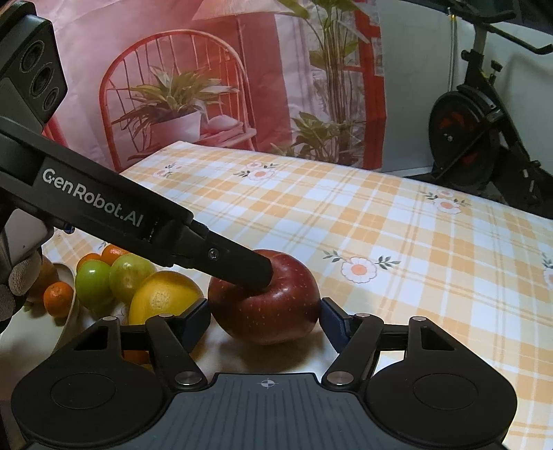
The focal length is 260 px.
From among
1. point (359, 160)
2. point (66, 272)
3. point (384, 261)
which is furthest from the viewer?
point (359, 160)

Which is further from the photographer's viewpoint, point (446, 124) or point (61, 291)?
point (446, 124)

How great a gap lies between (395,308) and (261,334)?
0.376ft

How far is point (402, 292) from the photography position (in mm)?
183

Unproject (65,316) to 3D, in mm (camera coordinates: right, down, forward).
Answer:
(-210, 79, 203)

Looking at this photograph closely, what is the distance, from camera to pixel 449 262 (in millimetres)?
194

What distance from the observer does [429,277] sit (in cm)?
18.8

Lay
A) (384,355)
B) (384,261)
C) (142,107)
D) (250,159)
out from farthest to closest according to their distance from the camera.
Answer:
1. (142,107)
2. (250,159)
3. (384,261)
4. (384,355)

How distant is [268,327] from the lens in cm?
12.0

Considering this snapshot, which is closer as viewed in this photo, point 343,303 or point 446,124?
point 343,303

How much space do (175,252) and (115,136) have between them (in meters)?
0.687

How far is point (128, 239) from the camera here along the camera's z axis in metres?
0.069

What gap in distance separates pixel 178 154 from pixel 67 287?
0.406 metres

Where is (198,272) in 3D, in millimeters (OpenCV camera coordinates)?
(-64, 29, 241)

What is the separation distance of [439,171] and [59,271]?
147.6cm

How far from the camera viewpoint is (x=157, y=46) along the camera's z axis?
0.470m

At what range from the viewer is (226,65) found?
1.860ft

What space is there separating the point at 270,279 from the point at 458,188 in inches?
51.08

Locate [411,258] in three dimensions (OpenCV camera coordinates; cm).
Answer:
(13.4, 1.5, 20.9)

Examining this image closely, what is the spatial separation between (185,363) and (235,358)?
11.5 cm

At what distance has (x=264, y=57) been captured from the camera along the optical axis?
0.584 m

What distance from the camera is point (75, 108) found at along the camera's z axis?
1.562 ft

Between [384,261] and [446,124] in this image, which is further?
[446,124]
